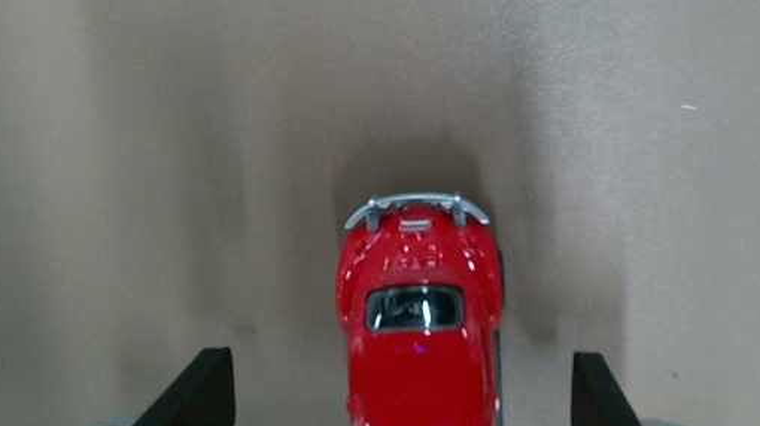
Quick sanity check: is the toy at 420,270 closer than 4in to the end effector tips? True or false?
true
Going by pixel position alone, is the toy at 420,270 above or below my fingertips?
above
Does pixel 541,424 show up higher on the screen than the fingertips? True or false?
false
